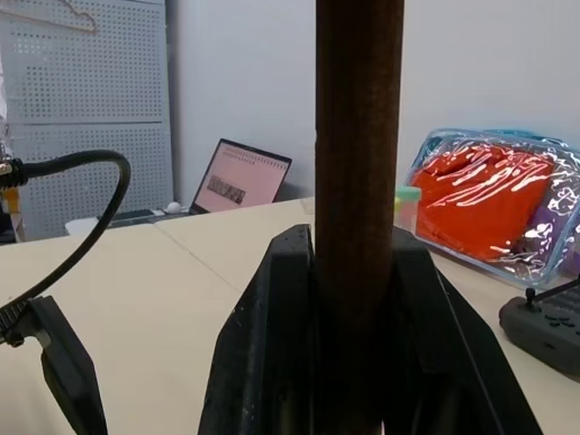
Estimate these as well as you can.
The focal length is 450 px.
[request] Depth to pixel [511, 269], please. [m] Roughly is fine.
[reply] 0.58 m
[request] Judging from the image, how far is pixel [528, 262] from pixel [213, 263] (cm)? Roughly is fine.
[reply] 41 cm
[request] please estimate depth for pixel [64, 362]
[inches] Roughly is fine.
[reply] 7 in
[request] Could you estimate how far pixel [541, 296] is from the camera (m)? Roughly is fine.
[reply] 0.48 m
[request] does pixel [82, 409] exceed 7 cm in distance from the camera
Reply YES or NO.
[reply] YES
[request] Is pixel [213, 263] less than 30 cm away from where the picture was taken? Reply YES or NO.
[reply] NO
